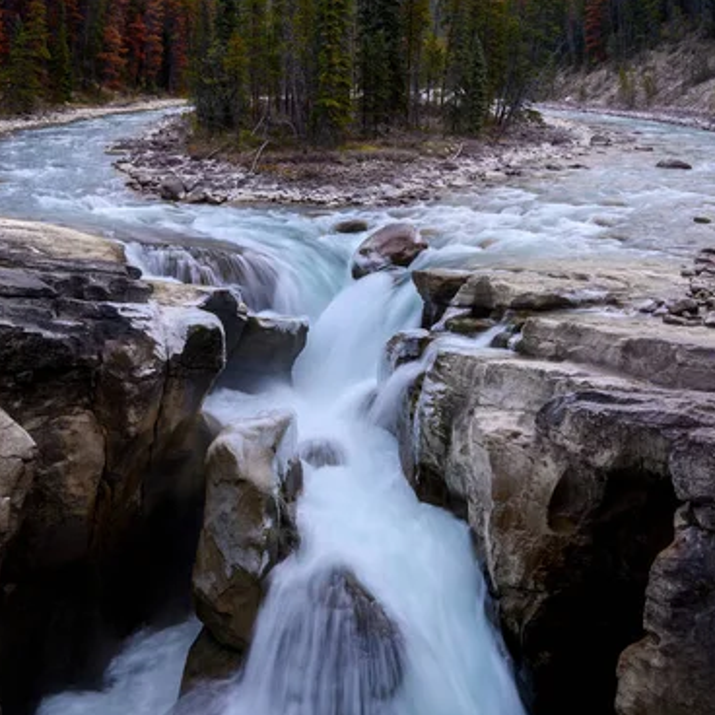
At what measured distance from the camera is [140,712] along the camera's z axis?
8798 mm

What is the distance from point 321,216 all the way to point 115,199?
284 inches

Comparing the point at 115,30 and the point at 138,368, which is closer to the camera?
the point at 138,368

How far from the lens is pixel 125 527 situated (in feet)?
31.3

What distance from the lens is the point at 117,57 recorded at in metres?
73.1

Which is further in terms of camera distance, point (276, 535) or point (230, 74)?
point (230, 74)

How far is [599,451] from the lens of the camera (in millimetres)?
7114

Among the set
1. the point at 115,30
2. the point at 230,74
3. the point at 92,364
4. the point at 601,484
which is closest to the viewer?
the point at 601,484

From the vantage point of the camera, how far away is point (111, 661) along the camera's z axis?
9461mm

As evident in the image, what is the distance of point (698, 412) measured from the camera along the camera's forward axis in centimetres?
658

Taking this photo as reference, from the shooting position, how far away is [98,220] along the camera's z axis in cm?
2180

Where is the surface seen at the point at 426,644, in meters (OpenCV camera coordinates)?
(0.76, 3.11, 8.35)

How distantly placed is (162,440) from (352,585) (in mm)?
3052

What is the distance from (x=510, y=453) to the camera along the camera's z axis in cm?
803

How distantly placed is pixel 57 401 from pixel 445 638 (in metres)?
5.05

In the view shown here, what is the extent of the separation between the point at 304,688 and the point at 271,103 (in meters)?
40.7

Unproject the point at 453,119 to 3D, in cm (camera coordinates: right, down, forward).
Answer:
(618, -1526, 4667)

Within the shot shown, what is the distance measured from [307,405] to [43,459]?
18.4 feet

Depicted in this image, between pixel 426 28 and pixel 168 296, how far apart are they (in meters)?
44.8

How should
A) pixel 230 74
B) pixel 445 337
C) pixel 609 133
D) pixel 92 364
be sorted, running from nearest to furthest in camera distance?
1. pixel 92 364
2. pixel 445 337
3. pixel 230 74
4. pixel 609 133

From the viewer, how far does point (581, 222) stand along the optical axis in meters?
22.4

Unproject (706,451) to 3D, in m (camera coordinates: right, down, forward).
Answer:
(2.85, 0.76, 6.04)

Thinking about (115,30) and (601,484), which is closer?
(601,484)
